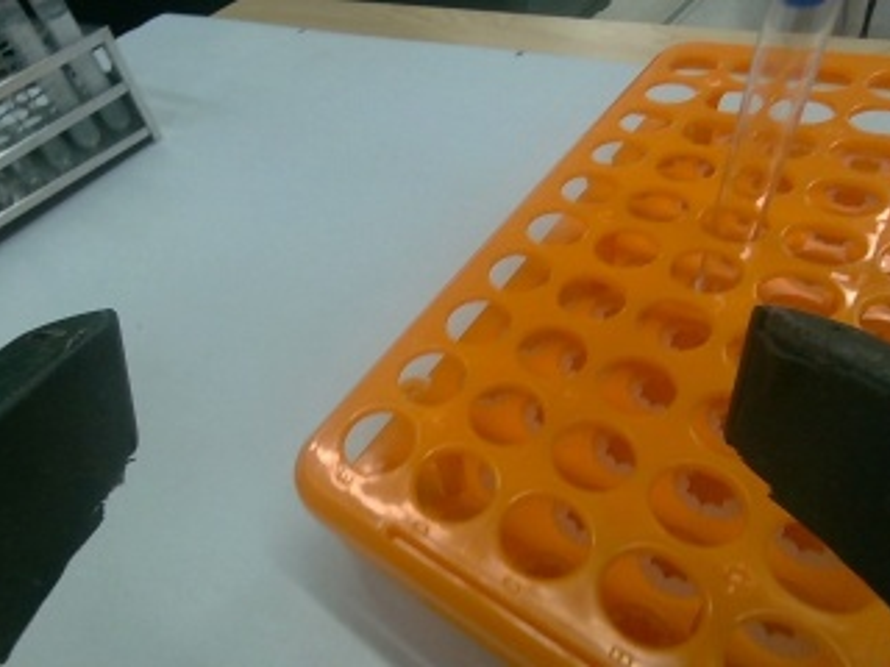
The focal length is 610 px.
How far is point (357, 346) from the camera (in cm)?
23.9
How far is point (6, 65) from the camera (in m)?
0.333
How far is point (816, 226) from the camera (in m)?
0.167
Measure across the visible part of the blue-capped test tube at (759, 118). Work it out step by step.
Physical size ~ 1.4 cm
Opposite edges: (739, 111), (794, 130)
Size in the image = sqrt((794 - 739)**2 + (130 - 111)**2) = 58 px
